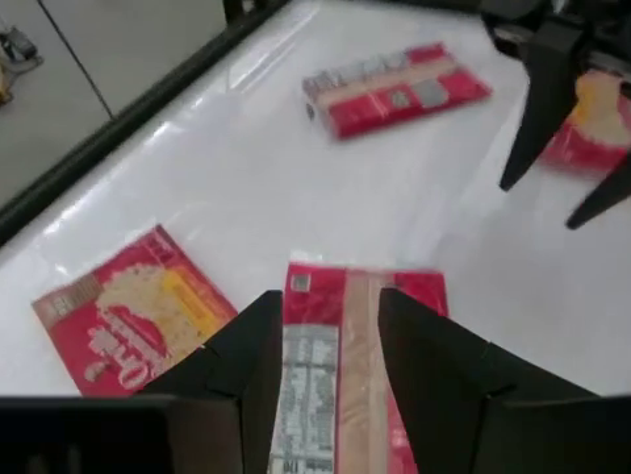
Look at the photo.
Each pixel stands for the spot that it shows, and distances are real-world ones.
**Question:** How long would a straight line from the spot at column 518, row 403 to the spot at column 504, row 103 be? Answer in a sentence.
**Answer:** My estimate is 16.2 inches.

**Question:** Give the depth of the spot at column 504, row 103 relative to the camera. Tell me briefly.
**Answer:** Close to 16.1 inches.

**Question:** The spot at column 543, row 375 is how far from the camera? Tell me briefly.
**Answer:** 2.6 inches or so.

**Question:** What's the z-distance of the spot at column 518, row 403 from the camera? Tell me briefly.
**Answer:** 2.2 inches.

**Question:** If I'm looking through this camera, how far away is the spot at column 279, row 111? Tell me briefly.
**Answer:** Estimated at 16.8 inches.

